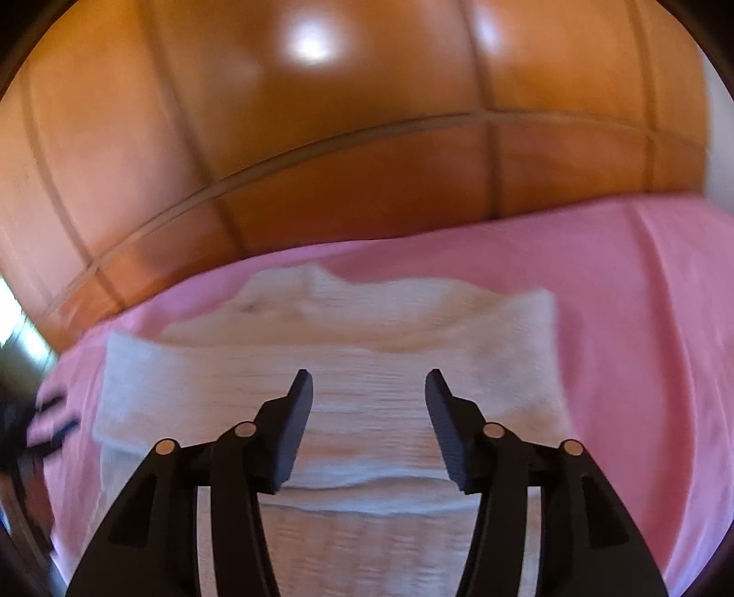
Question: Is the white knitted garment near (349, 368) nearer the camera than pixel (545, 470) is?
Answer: No

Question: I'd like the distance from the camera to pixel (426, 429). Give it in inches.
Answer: 6.5 inches

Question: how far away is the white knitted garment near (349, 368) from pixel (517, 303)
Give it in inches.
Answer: 5.8 inches

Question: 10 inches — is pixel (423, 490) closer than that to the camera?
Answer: Yes

